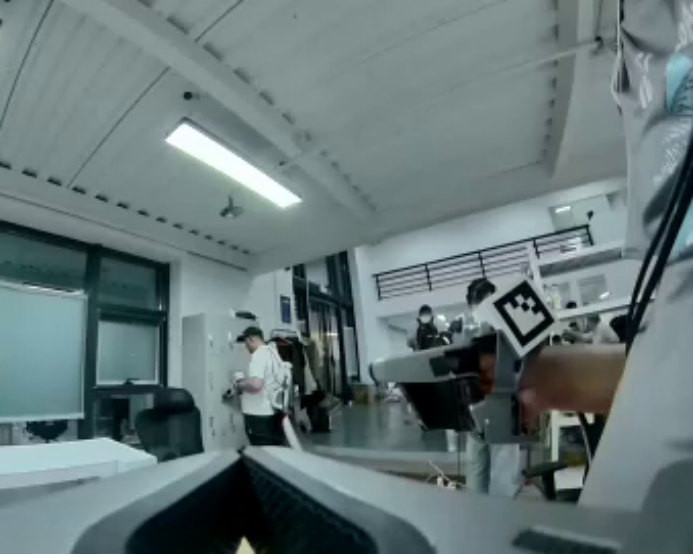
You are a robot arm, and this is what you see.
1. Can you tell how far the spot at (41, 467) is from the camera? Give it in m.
0.38
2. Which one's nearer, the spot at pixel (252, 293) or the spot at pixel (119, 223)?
spot at pixel (119, 223)
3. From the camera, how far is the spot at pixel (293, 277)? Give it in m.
5.79
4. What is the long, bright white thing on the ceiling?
It is a rectangular ceiling light.
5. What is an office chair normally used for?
It is used for sitting on, usually while working at a desk.
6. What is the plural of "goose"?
Geese
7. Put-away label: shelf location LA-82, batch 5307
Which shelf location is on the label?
The shelf location is LA-82.
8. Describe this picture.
A tilted view of a bright indoor workspace shows a person in a white shirt and dark cap near pale lockers, other people in the background, and a gripper with a black-and-white square marker.
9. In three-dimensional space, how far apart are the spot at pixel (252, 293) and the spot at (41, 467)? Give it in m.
4.19
